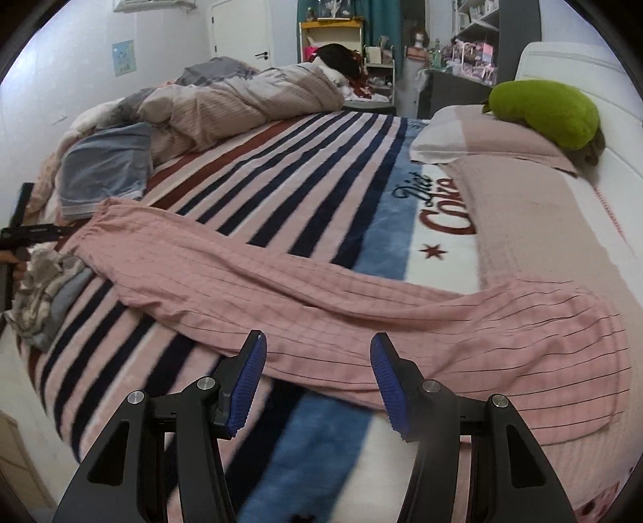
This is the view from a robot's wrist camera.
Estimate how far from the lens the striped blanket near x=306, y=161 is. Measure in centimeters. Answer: 55.9 cm
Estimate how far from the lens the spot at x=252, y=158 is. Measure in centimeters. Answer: 59.4 cm
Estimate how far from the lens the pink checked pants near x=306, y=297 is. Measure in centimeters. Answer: 26.5 cm
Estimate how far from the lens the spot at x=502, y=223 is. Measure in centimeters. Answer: 27.6 cm
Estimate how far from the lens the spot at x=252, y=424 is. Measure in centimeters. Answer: 18.5 cm
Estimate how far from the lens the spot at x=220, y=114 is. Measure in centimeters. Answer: 63.3 cm
